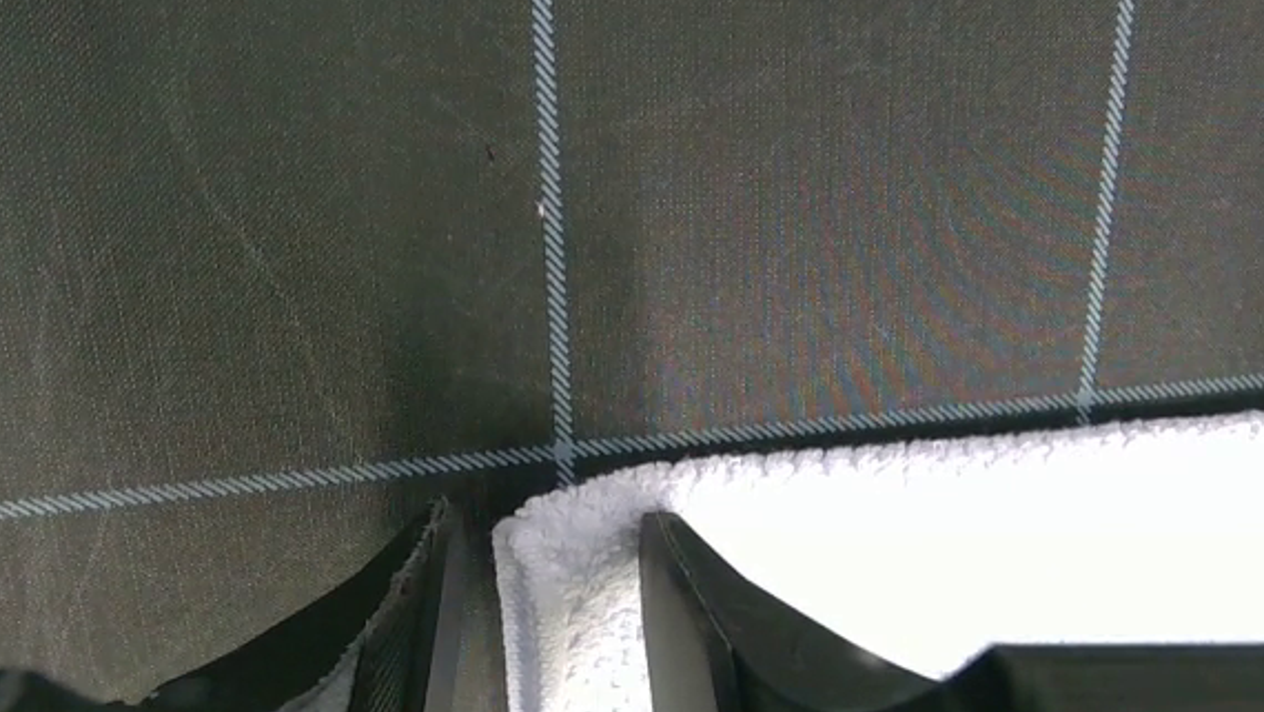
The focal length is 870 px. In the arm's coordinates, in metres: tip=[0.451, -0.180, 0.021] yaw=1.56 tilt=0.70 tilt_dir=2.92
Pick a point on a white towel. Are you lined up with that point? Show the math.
White towel: pixel (1116, 533)
Spot straight below the gripper: (546, 525)
Offset right in the picture ≈ 0.114 m
Offset up in the picture ≈ -0.007 m
Picture right, in the arm's axes = (cos(yaw), sin(yaw)) = (cos(1.56), sin(1.56)) = (0.011, 1.000)
Picture up, in the arm's axes = (-sin(yaw), cos(yaw)) = (-1.000, 0.011)
Move = offset right · picture right + offset up · picture up = 0.114 · (0.011, 1.000) + (-0.007) · (-1.000, 0.011) = (0.008, 0.114) m
Target = tip + move = (0.451, -0.180) + (0.008, 0.114) = (0.459, -0.066) m
Distance to move = √(0.008² + 0.114²) = 0.114 m
Lined up (within 0.02 m)? 0.114 ≥ 0.02, so no
